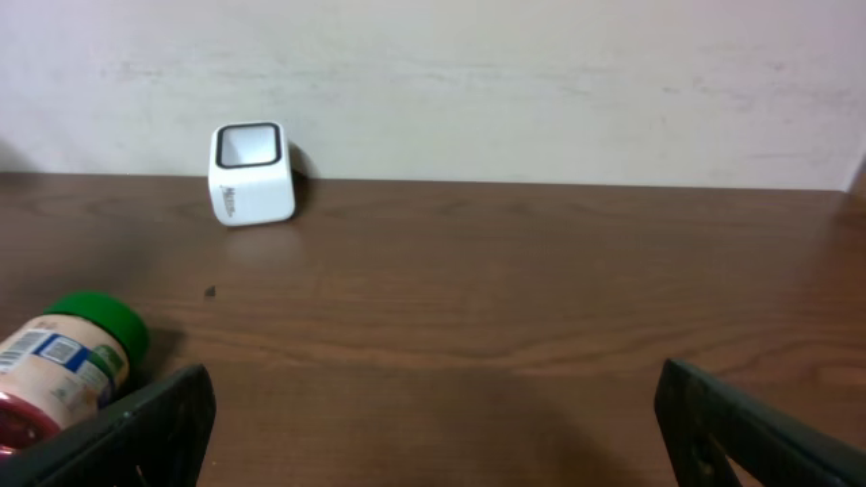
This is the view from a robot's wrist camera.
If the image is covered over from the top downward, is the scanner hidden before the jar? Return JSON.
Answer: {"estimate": "yes"}
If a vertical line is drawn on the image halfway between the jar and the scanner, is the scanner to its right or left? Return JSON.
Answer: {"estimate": "right"}
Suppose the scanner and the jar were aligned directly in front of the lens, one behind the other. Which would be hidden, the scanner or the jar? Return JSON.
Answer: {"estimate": "the scanner"}
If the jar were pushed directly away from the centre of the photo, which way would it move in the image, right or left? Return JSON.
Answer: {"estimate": "left"}
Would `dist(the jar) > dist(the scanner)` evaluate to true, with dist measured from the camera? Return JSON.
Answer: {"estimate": "no"}
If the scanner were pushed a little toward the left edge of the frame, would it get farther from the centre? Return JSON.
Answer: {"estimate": "yes"}
